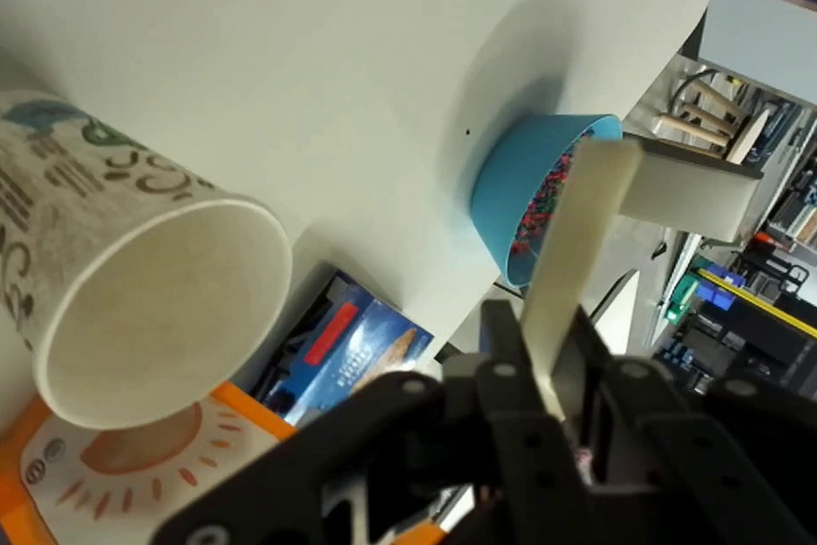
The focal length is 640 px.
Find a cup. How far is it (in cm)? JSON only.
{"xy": [134, 259], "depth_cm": 25.1}
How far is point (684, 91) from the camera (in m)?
4.024
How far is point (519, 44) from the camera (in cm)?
49.2
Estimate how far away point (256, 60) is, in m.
0.310
